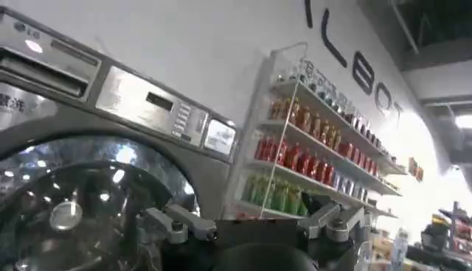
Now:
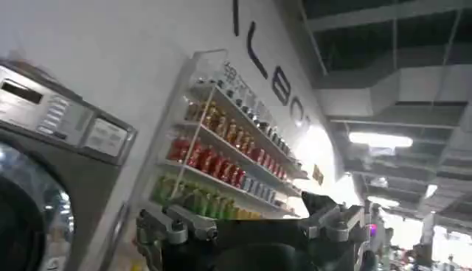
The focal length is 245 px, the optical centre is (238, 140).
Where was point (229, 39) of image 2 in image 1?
[303, 32]
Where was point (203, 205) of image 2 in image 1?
[294, 205]
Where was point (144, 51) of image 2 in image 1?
[227, 58]
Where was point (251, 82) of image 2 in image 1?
[329, 74]
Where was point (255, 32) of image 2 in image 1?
[328, 20]
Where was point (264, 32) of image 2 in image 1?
[339, 18]
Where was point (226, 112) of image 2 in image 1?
[310, 107]
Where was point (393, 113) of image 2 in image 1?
out of view
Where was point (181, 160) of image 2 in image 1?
[270, 160]
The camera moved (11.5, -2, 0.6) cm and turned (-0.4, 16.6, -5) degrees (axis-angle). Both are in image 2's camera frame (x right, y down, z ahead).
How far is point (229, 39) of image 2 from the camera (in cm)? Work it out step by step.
In image 1: (303, 32)
Lens distortion: small
Without the rotation = (303, 32) rotated by (0.4, -16.6, 5) degrees = (240, 37)
Disparity in x = 240 − 229 = 11 px
Pixels from centre = 240 − 238 = 2 px
Depth = (focal length × move right − pixels from centre × move ahead) / disparity = (245 × 11.5 − 2 × 0.6) / 11 = (2817.5 − 1.2) / 11 = 2816.3 / 11 = 256.0 cm
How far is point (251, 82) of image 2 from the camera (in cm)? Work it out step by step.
In image 1: (329, 74)
Lens distortion: small
Without the rotation = (329, 74) rotated by (0.4, -16.6, 5) degrees = (259, 81)
Disparity in x = 259 − 251 = 8 px, too small to triangulate
Depth by eye ≈ 297.8 cm
